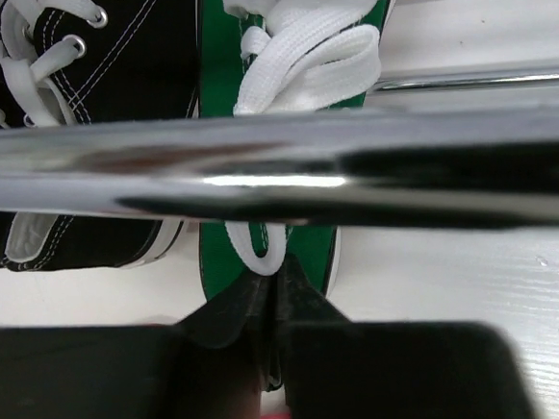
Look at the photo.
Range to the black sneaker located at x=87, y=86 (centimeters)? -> Somewhere near 16.6 centimeters.
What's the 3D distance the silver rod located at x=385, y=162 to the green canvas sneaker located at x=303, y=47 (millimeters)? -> Around 64 millimeters.
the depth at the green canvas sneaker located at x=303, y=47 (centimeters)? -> Looks like 10.2 centimeters.
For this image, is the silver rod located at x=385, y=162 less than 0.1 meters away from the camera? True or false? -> true
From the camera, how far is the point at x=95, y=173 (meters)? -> Looks like 0.064 meters.
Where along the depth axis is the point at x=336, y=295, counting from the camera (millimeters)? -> 220 millimeters from the camera.
